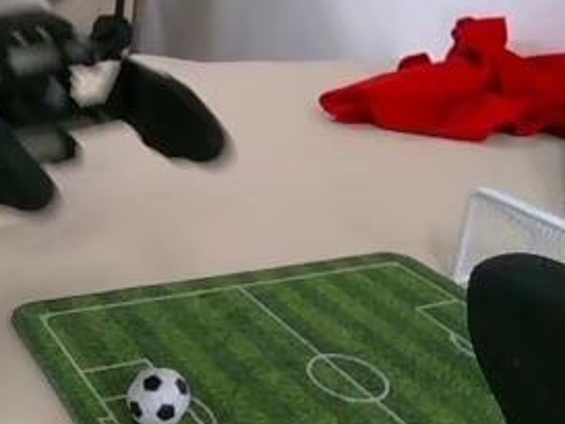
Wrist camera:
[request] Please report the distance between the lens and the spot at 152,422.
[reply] Roughly 285 mm.
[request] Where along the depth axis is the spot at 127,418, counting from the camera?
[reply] Close to 294 mm.
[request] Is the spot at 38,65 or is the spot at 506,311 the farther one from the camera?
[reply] My answer is the spot at 38,65.
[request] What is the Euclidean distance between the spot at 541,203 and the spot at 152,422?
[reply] Around 415 mm, point to point.
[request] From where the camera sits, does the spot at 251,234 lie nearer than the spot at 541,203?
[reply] Yes
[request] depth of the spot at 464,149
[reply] Approximately 736 mm.
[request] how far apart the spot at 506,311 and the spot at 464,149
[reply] 658 mm
